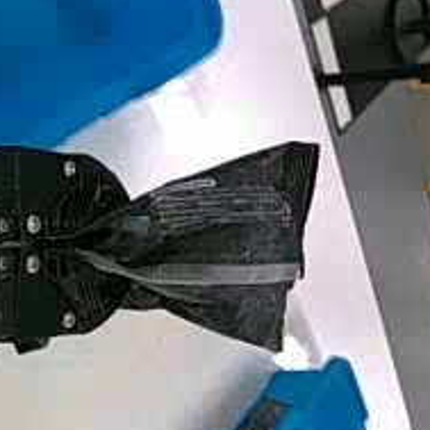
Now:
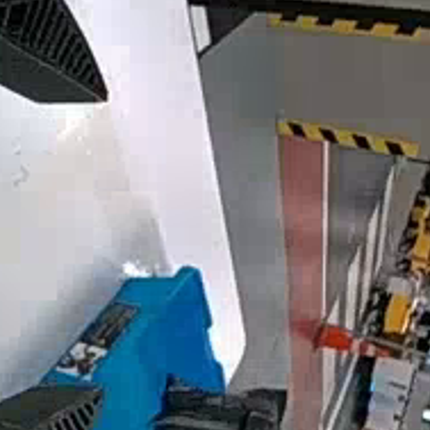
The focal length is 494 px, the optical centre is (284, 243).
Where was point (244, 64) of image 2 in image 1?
[387, 133]
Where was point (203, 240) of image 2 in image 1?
[352, 324]
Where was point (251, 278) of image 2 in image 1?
[414, 348]
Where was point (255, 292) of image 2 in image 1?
[420, 363]
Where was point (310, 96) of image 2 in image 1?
out of view
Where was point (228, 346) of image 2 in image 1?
out of view
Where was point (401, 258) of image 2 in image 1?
out of view
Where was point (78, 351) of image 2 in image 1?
out of view
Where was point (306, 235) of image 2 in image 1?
out of view
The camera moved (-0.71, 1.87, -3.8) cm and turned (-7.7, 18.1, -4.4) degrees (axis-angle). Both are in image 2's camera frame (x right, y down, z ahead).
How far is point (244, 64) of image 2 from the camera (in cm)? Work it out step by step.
Match in image 1: (387, 133)
Lens distortion: small
With the camera's turn undone = (387, 133) rotated by (7.7, -18.1, 4.4) degrees = (241, 65)
Disparity in x = 241 − 244 = -3 px, too small to triangulate
Depth ≈ 229.9 cm
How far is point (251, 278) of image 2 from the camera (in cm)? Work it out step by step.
Match in image 1: (414, 348)
Lens distortion: small
With the camera's turn undone = (414, 348) rotated by (7.7, -18.1, 4.4) degrees = (249, 281)
Disparity in y = 281 − 278 = 3 px, too small to triangulate
Depth ≈ 312.1 cm
